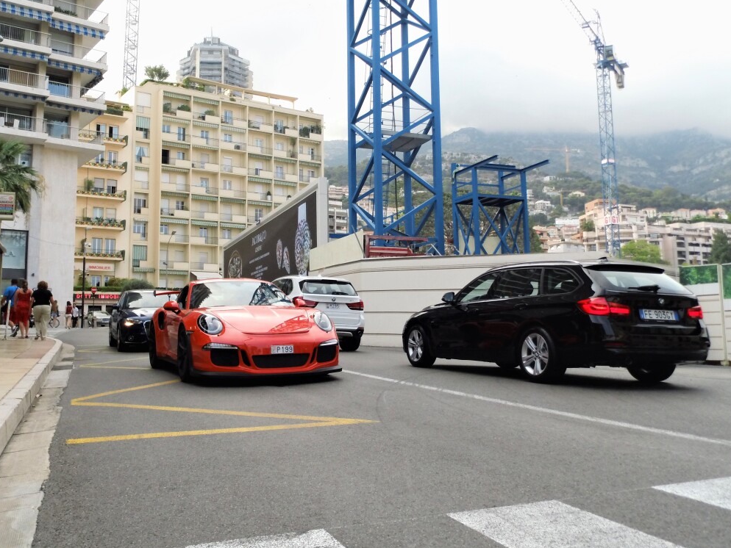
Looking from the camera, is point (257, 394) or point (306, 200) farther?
point (306, 200)

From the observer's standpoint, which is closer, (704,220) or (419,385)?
(419,385)

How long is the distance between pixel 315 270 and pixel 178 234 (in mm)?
55528

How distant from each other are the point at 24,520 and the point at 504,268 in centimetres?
710

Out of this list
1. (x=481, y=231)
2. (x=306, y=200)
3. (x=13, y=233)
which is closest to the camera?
(x=306, y=200)

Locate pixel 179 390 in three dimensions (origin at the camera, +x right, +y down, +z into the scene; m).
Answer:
(-2.25, 1.41, 8.11)

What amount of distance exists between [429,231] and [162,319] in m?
56.6

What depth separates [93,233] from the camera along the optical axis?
71.3m

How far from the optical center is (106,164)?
71.7 meters

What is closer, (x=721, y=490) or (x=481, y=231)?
(x=721, y=490)

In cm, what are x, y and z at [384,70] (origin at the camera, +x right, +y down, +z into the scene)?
(98, -1035, 3444)

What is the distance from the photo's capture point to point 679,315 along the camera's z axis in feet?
26.3

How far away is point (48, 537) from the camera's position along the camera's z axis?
3181 mm

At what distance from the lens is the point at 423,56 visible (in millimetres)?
36234

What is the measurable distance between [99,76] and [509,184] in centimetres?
3184

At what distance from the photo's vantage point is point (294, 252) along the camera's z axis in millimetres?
30875

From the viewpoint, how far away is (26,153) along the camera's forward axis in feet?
158

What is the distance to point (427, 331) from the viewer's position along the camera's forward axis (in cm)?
1050

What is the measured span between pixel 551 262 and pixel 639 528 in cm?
577

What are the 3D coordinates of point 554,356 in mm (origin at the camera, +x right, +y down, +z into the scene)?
(2241, 983, 8201)

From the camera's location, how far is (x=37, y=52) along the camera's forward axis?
150 feet

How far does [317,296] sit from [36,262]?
39989 millimetres

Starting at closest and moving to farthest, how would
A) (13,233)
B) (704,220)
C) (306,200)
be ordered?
(306,200) < (13,233) < (704,220)
